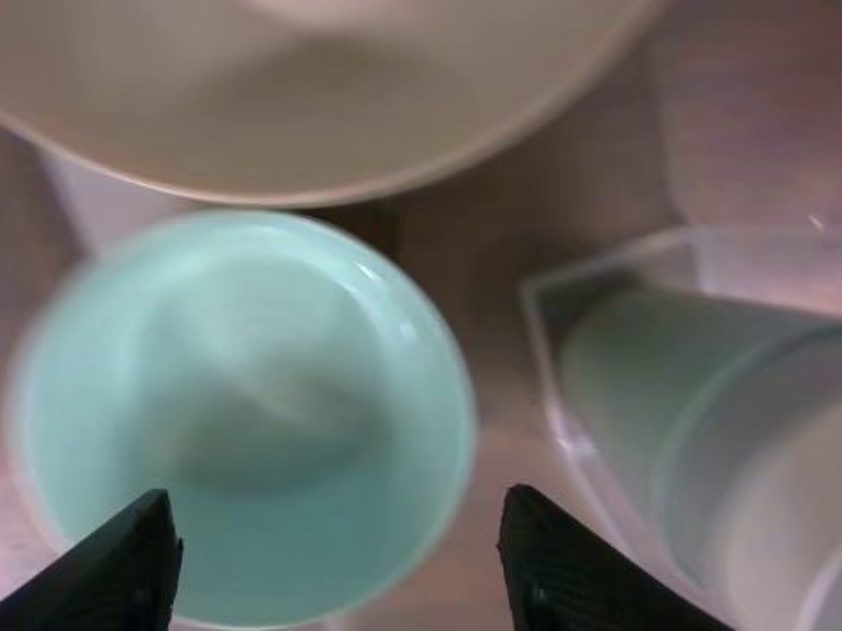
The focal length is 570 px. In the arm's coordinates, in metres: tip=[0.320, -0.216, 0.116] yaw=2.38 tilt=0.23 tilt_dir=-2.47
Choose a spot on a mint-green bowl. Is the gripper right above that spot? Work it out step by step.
Mint-green bowl: pixel (276, 365)
Where the gripper would land: (334, 345)
Offset right in the picture ≈ -0.021 m
Offset up in the picture ≈ -0.007 m
Picture right, in the arm's axes = (cos(yaw), sin(yaw)) = (cos(2.38), sin(2.38)) = (-0.724, 0.690)
Picture up, in the arm's axes = (-sin(yaw), cos(yaw)) = (-0.690, -0.724)
Move = offset right × picture right + offset up × picture up = -0.021 × (-0.724, 0.690) + (-0.007) × (-0.690, -0.724) = (0.020, -0.009) m
New position = tip + move = (0.320, -0.216) + (0.020, -0.009) = (0.340, -0.225) m
Distance to move = √(0.020² + (-0.009)²) = 0.022 m
Lined up (within 0.02 m)? 0.022 ≥ 0.02, so no
